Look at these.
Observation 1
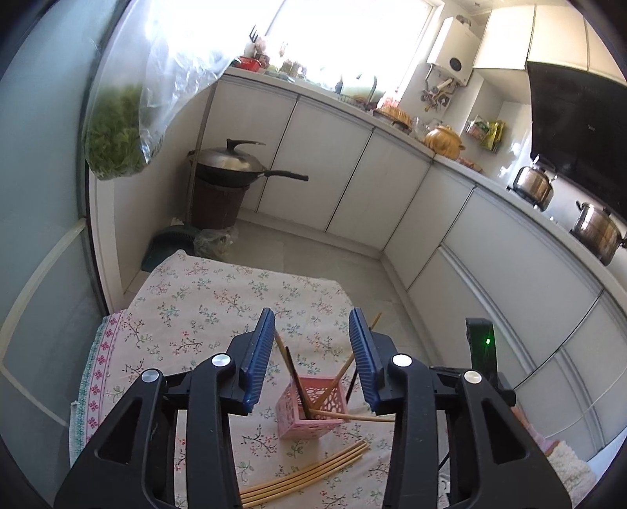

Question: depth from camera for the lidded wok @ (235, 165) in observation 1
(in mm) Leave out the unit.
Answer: 833

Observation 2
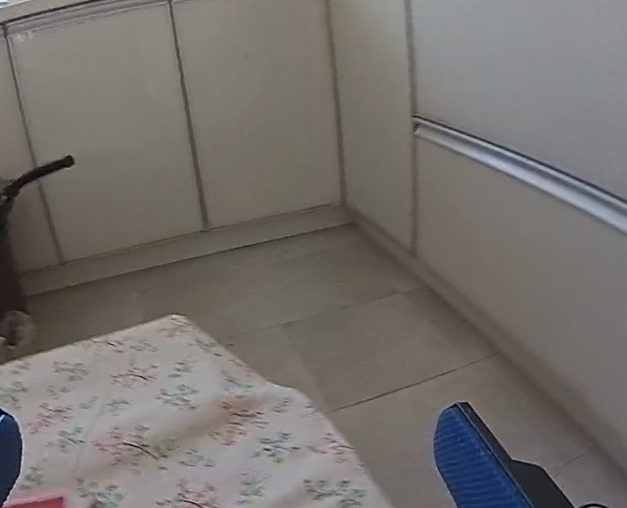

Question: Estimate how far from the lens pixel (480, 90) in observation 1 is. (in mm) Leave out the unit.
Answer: 1087

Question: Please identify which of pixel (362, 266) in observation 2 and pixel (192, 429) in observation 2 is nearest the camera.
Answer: pixel (192, 429) in observation 2

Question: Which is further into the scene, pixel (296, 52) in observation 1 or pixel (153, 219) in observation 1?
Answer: pixel (296, 52) in observation 1

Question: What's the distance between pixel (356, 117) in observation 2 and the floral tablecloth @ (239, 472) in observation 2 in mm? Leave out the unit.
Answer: 1014

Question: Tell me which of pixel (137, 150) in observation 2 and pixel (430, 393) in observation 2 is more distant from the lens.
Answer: pixel (137, 150) in observation 2

